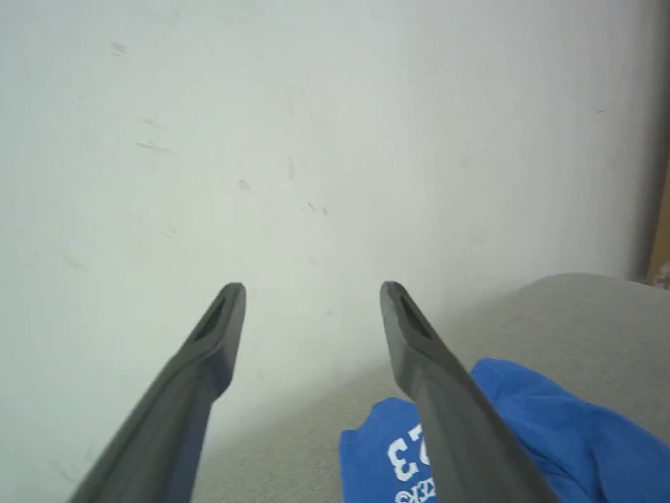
distance from the garment at (550, 433) to pixel (216, 40) is roughly 18.6 inches
Measured from the camera, the farther of pixel (369, 77) and pixel (426, 378) is pixel (369, 77).
Pixel (595, 120) has a depth from the camera of 27.4 inches.
Measured from the camera, the garment at (550, 433) is 10.2 inches away.
Seen from the camera, pixel (216, 40) lies at a depth of 13.8 inches.
The 3D distance between pixel (426, 378) and pixel (43, 191) comes to 15.5 inches.
